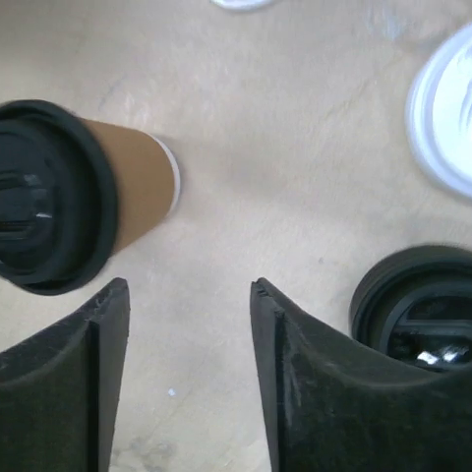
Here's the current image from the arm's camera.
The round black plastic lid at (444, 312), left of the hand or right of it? Right!
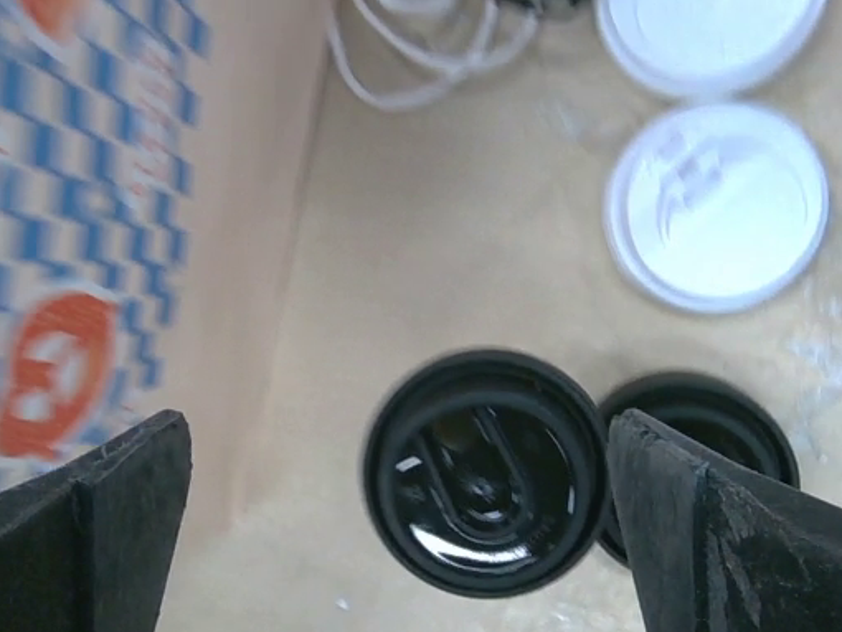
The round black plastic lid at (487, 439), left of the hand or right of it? Right!
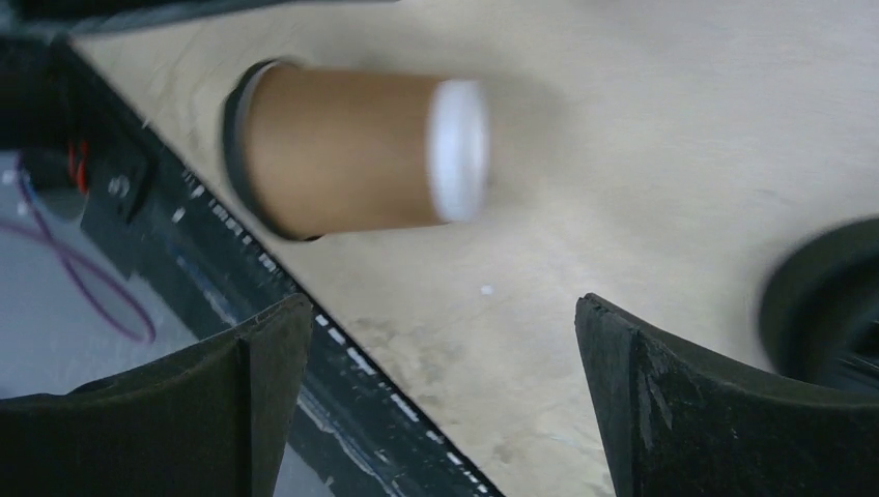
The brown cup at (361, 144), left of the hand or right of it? Left!
